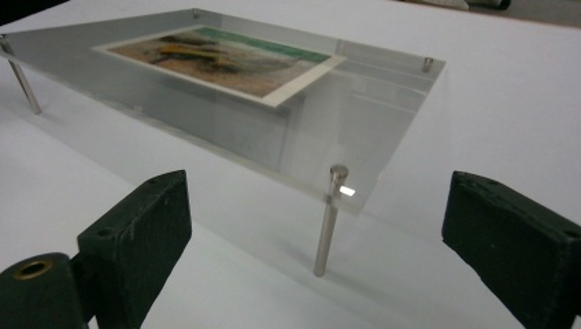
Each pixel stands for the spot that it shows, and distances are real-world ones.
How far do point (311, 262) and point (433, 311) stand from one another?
0.065 meters

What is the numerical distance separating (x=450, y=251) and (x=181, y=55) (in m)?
0.238

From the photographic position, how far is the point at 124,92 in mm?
189

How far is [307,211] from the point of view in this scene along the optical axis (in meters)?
0.191

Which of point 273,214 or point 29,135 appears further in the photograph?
point 29,135

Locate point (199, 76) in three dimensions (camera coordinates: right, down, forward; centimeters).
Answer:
(-6.5, -6.3, 21.3)

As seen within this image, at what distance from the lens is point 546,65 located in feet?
0.936

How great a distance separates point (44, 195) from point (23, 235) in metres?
0.032

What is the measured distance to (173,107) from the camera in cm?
17.8

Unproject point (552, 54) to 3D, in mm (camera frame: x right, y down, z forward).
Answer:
(265, -111, 298)

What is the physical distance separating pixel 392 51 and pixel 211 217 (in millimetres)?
253

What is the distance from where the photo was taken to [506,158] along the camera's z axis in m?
0.211

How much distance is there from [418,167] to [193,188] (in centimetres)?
15.9

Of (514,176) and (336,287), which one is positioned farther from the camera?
(514,176)

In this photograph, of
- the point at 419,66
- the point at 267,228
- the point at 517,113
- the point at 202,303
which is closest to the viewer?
the point at 202,303

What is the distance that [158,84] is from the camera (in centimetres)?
19.9

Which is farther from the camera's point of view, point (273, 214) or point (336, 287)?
point (273, 214)

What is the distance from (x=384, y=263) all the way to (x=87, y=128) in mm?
265

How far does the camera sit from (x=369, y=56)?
0.295m

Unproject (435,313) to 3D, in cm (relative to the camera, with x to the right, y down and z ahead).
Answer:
(7.2, 7.4, 14.7)

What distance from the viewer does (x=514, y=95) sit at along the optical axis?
258 millimetres

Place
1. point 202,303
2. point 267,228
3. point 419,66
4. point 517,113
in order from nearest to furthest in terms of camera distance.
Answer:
1. point 202,303
2. point 267,228
3. point 517,113
4. point 419,66

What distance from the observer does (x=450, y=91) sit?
0.267 metres
